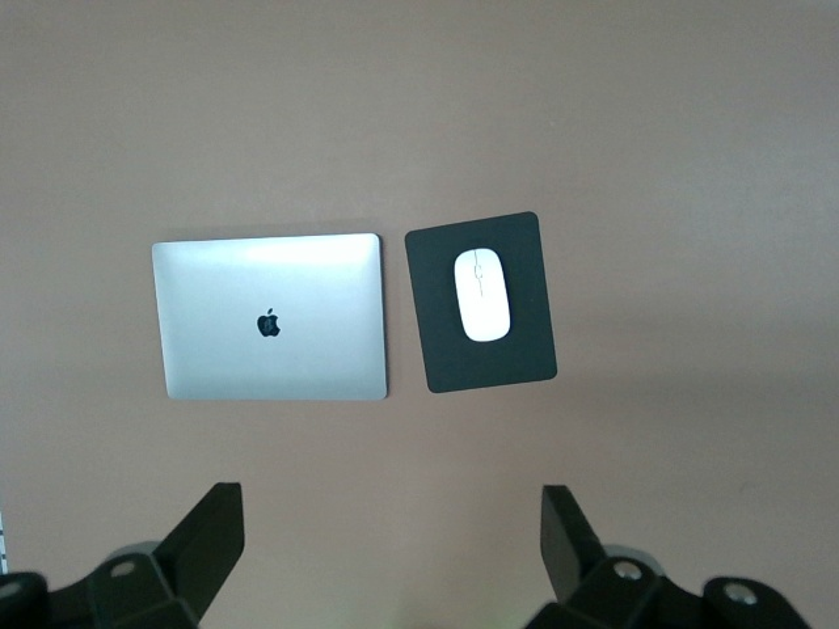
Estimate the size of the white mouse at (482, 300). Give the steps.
True size: about 11.3 cm
Edges: (474, 249), (489, 340)
Size in pixels = sqrt((489 - 474)^2 + (340 - 249)^2) = 92 px
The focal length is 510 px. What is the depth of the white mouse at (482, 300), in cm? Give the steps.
Distance from the camera = focal length * true size / size in pixels = 510 * 11.3 / 92 = 62.6 cm
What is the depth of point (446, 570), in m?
0.691
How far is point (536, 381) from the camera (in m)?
0.641
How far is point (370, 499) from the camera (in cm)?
68.8
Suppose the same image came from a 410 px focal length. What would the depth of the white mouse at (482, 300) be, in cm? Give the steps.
Distance from the camera = focal length * true size / size in pixels = 410 * 11.3 / 92 = 50.4 cm
